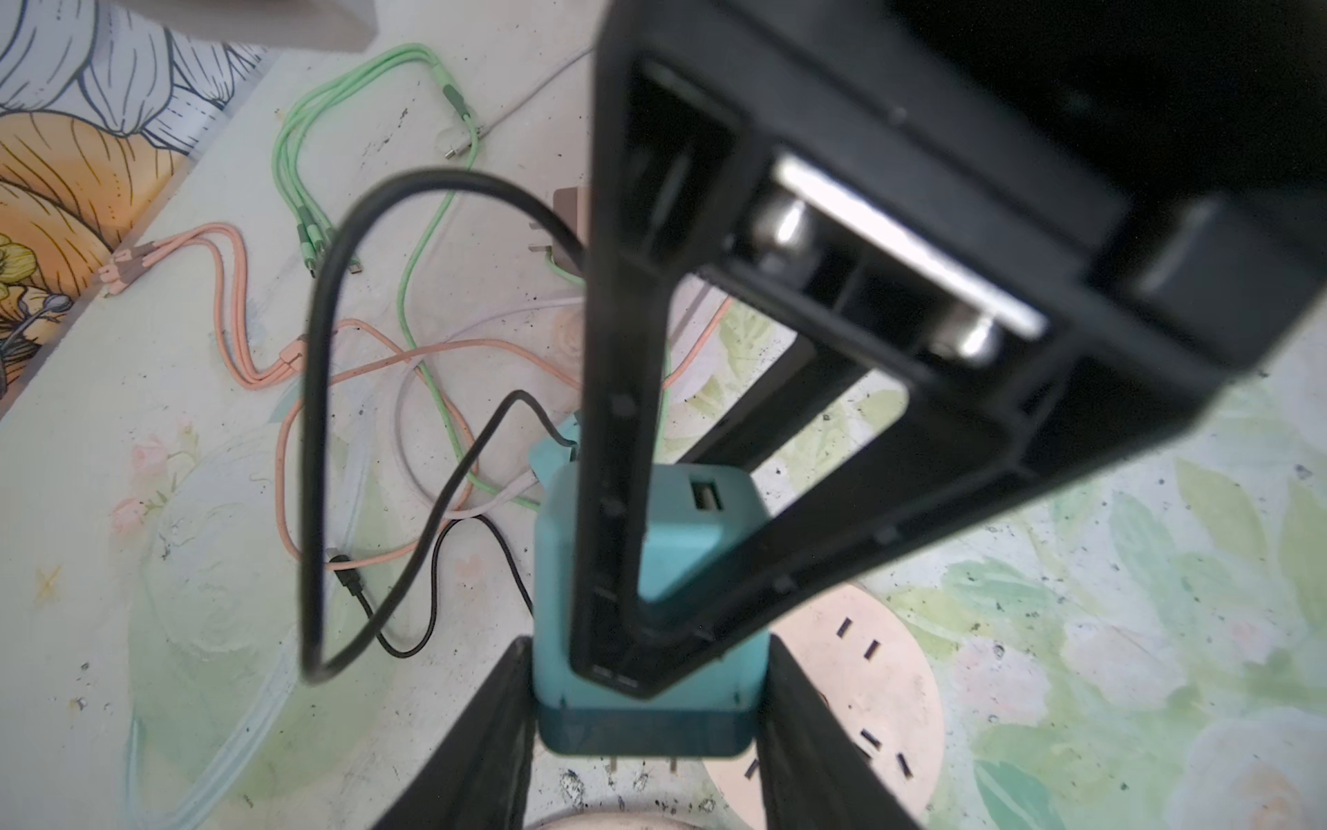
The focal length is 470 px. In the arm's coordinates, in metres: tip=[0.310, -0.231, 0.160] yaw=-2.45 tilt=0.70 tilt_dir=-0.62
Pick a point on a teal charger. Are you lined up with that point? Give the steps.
Teal charger: pixel (692, 554)
Where the gripper would land, going straight down: (643, 669)
Error right in the image ≈ 0.013 m
Error up in the image ≈ 0.022 m
Image right, in the arm's axes = (cos(yaw), sin(yaw)) = (cos(-2.45), sin(-2.45)) = (-0.770, -0.638)
Image up, in the arm's axes = (-sin(yaw), cos(yaw)) = (0.638, -0.770)
Move = error right · image right + error up · image up = 0.013 · (-0.770, -0.638) + 0.022 · (0.638, -0.770) = (0.004, -0.025) m
Goal = tip + move = (0.310, -0.231) + (0.004, -0.025) = (0.314, -0.256) m
Distance to move = √(0.004² + (-0.025)²) = 0.025 m
Lined up (within 0.02 m)? 0.025 ≥ 0.02, so no
